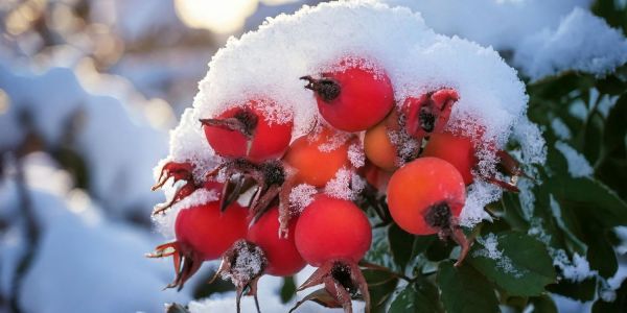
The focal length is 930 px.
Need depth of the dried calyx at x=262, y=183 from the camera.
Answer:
168 mm
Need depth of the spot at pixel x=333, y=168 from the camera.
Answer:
170 mm
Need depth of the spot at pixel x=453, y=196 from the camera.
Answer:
154 mm
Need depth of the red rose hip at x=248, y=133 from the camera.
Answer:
163 mm
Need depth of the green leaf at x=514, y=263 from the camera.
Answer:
182 mm
